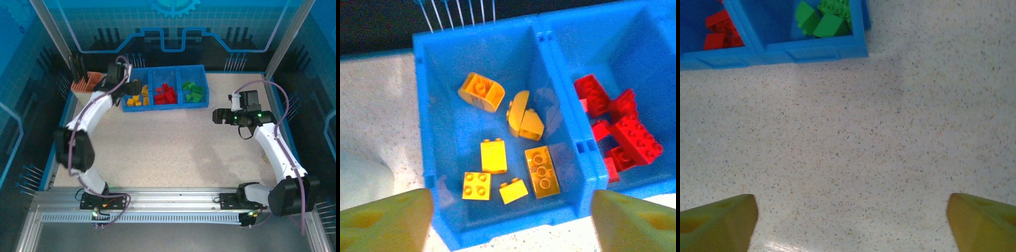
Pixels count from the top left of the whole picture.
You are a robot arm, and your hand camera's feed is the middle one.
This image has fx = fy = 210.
* **sideways alignment to the yellow-orange legos seen at [542, 170]:** right 4.1 cm
* **depth reading for the yellow-orange legos seen at [542, 170]:** 27.0 cm
